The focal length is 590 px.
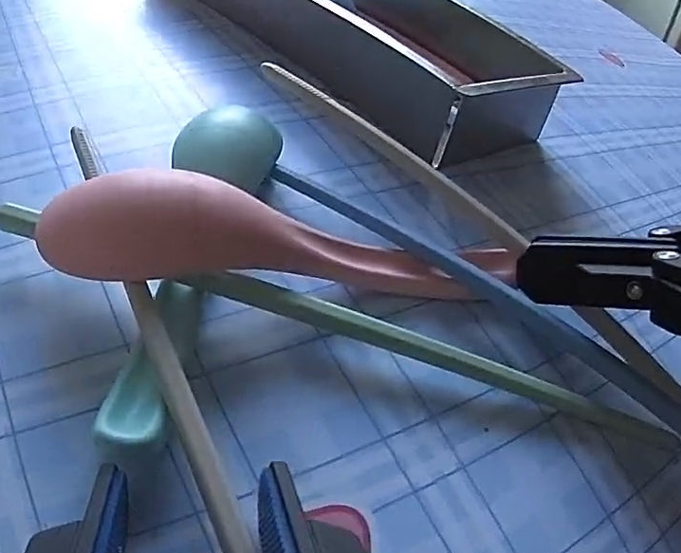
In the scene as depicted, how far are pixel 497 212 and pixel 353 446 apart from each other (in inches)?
4.84

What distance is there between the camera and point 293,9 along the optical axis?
10.21 inches

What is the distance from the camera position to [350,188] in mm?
214

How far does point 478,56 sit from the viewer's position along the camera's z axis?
0.290m

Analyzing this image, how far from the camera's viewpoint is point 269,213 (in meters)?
0.155

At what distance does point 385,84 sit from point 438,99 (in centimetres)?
2.9

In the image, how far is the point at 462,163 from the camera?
245mm

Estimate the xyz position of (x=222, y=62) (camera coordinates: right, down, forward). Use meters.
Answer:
(-0.052, -0.105, 0.266)

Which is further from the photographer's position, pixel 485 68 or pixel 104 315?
pixel 485 68

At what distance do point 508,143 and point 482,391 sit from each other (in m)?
0.141

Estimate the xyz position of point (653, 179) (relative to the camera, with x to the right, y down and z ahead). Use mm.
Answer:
(179, -57, 292)

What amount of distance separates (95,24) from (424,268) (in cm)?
23.0

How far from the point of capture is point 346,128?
0.792ft

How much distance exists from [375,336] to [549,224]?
115 mm

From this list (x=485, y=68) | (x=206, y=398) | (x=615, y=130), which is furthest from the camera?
(x=615, y=130)

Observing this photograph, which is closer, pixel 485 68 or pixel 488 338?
pixel 488 338

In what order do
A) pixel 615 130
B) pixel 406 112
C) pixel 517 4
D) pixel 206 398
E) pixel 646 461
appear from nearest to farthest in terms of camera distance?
1. pixel 206 398
2. pixel 646 461
3. pixel 406 112
4. pixel 615 130
5. pixel 517 4

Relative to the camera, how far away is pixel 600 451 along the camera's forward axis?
0.523 feet

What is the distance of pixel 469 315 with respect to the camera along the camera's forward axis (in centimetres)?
18.3

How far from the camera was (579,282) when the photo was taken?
0.163m

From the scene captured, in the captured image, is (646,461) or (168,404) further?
(646,461)

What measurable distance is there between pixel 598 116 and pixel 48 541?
0.356 meters

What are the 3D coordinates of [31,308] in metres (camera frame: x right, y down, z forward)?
(-0.086, 0.008, 0.147)
